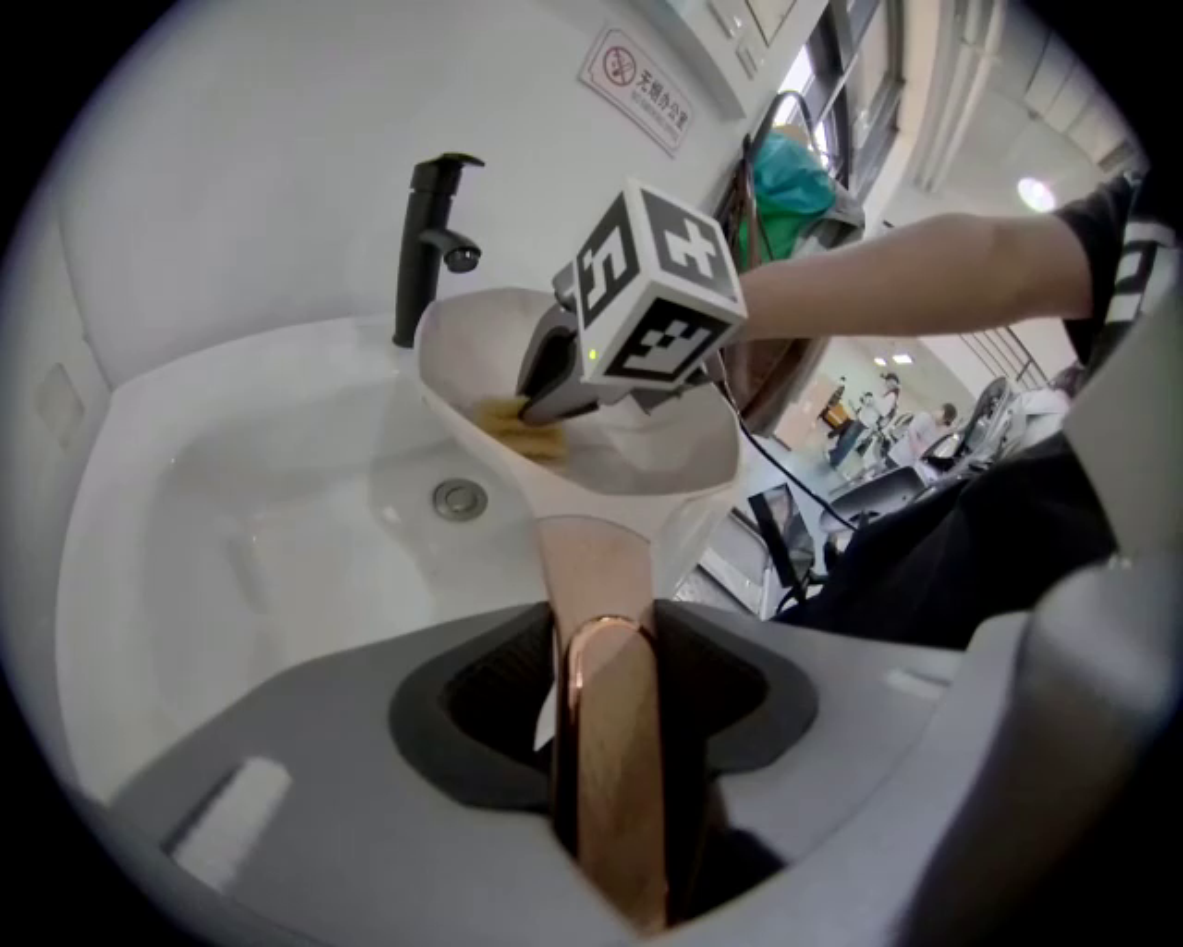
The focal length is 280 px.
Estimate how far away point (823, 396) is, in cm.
241.0
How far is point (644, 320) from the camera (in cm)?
11.0
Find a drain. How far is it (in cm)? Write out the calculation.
Position in the image: (457, 498)
Edges: (433, 500), (487, 500)
Apparent size = 487 - 433 = 54 px
Actual size ≈ 6.0 cm
Depth = focal length * actual size / apparent size = 280 * 6.0 / 54 = 31.1 cm
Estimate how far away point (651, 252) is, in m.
0.092
